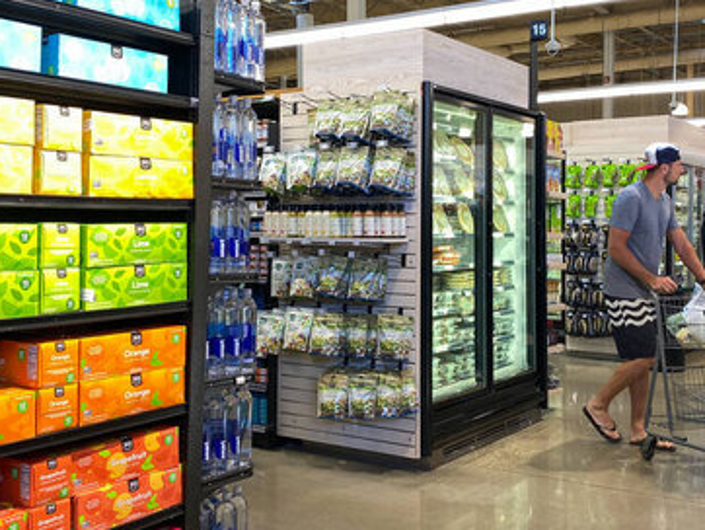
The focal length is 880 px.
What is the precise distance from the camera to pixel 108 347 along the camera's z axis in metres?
3.05

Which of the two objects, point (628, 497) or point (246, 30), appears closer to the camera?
point (246, 30)

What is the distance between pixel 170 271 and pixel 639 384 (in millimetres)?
3633

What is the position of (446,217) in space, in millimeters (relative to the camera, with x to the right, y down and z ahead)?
(625, -316, 5766)

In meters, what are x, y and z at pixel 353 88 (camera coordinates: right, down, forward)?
(0.01, -1.12, 5.53)

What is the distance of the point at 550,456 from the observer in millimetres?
5622

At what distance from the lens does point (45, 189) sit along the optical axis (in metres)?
2.87

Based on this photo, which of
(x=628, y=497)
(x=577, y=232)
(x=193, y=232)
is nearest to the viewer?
(x=193, y=232)

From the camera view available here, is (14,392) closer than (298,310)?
Yes

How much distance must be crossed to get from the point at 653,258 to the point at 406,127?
6.05 ft

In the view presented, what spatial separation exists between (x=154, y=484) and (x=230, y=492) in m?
0.46

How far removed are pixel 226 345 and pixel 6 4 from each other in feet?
4.81

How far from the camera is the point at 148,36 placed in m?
3.13

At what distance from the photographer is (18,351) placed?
2.91m

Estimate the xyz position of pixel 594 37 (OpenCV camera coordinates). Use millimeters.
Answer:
(5767, -5396, 20366)

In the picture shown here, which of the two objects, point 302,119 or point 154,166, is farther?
point 302,119

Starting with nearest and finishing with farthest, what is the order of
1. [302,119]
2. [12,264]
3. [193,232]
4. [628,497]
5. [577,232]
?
[12,264]
[193,232]
[628,497]
[302,119]
[577,232]

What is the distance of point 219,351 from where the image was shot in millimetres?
3482

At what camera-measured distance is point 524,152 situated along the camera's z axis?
6.60 m

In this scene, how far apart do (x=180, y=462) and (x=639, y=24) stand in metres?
16.2

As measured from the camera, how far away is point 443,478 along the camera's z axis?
17.1ft

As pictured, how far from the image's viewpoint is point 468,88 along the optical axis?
18.8ft

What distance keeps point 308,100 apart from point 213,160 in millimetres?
2487
